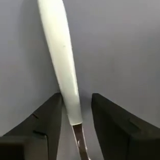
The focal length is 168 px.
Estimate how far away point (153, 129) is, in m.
0.06
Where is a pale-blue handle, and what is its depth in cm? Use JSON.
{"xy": [57, 39], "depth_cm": 9.1}
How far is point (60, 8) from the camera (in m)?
0.09
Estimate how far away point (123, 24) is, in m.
0.11
